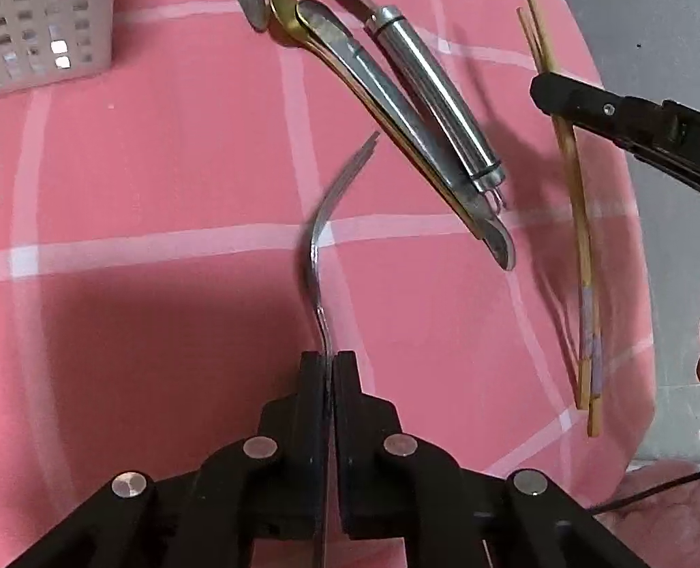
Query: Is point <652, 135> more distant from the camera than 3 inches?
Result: yes
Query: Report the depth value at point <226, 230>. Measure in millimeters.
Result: 131
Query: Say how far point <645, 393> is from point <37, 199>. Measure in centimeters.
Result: 37.9
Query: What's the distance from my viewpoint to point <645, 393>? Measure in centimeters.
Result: 25.7
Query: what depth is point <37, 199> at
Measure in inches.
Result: 4.1
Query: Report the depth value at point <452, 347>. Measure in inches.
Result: 6.3
